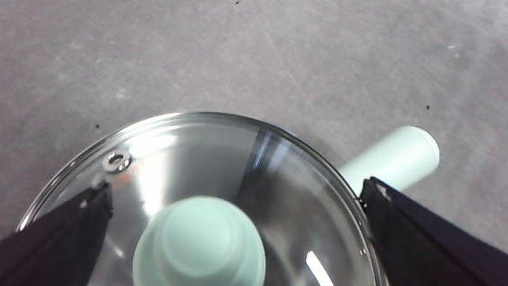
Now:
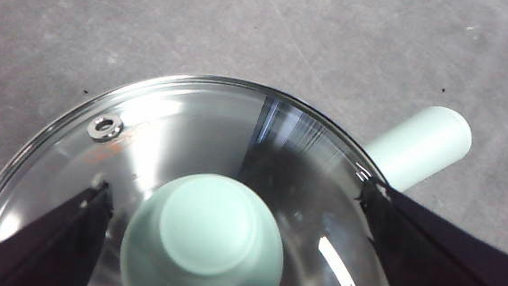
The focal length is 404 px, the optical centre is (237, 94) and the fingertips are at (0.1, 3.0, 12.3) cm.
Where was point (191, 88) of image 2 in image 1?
[189, 123]
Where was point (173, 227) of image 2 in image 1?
[172, 238]
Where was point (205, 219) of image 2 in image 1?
[198, 231]
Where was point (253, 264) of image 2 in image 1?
[238, 267]
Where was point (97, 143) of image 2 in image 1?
[111, 175]
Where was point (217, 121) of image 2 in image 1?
[214, 150]
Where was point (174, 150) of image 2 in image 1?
[176, 178]
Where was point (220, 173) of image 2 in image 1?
[216, 194]
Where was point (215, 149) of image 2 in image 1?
[213, 175]
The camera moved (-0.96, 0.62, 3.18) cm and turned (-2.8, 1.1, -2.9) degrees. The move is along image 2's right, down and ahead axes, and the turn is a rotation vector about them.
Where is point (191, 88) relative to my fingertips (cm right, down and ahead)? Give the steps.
In image 1: (189, 123)
Lens distortion: small, but the point shifts too little to triangulate reliably
Estimated depth ≈ 17.6 cm
Right of the camera = (x − centre x) × depth / focal length = (191 − 237) × 17.6 / 404 = -2.0 cm
Down from the camera = (y − centre y) × depth / focal length = (88 − 94) × 17.6 / 404 = -0.3 cm
Offset = (right, down, depth) − fingertips = (-2.0, -0.3, 17.6) − (0.1, 3.0, 12.3) = (-2.1, -3.3, 5.3) cm
Between the fingers? no
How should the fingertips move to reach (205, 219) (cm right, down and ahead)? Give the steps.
In image 1: (198, 231)
Lens distortion: small
Without the rotation = (198, 231) rotated by (2.8, -1.1, 2.9) degrees = (184, 207)
Parallax in x = 184 − 205 = -21 px
Pixels from centre = 184 − 237 = -53 px
Depth = (focal length × move right − pixels from centre × move ahead) / parallax = (404 × (-0.96) − (-53) × 3.18) / (-21) = (-387.84 − (-168.54)) / (-21) = -219.3 / (-21) = 10.4 cm
Right of the camera = (x − centre x) × depth / focal length = (205 − 237) × 10.4 / 404 = -0.8 cm
Down from the camera = (y − centre y) × depth / focal length = (219 − 94) × 10.4 / 404 = 3.2 cm
Offset = (right, down, depth) − fingertips = (-0.8, 3.2, 10.4) − (0.1, 3.0, 12.3) = (-0.9, 0.2, -1.9) cm
Between the fingers? yes
